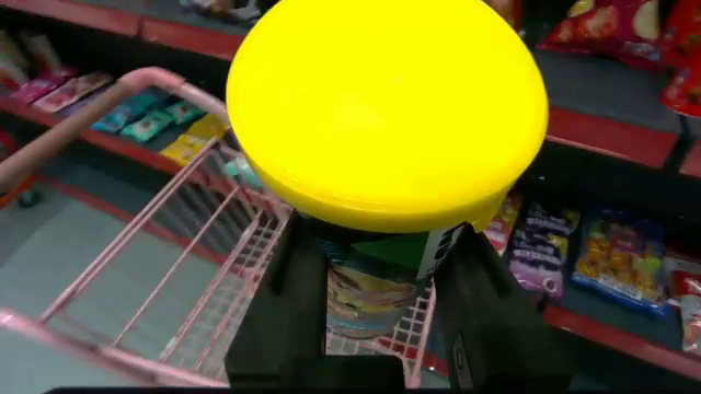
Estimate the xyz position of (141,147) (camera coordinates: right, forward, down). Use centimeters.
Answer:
(-58.7, 101.0, -16.3)

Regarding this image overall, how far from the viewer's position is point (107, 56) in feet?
4.099

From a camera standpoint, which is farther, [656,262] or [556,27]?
[656,262]

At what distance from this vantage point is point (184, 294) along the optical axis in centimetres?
124.6

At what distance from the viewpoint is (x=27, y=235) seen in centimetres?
141.2

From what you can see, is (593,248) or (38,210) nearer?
(593,248)

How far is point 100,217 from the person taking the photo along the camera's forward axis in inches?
56.76

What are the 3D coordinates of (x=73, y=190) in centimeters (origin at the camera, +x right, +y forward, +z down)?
(-115.0, 148.8, -5.8)

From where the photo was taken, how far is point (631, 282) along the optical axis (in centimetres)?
70.3

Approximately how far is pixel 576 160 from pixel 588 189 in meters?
0.089

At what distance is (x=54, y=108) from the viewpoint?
1.163 metres

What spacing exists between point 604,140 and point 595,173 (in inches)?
16.59

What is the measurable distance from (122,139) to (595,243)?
4.109ft

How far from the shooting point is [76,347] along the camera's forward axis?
410 mm

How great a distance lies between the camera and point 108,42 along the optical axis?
1184 millimetres

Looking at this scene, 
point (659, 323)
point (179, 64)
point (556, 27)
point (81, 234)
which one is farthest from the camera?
point (81, 234)

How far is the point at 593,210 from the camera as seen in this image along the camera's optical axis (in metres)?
0.815

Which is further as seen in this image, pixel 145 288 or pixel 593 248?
pixel 145 288

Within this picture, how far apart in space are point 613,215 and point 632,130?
468 millimetres

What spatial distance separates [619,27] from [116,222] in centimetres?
163.0

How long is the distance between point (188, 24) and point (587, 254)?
90.3 centimetres

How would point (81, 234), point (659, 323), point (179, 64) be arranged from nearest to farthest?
point (659, 323) → point (179, 64) → point (81, 234)

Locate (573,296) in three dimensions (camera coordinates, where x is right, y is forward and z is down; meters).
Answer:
(0.451, 0.716, 0.184)
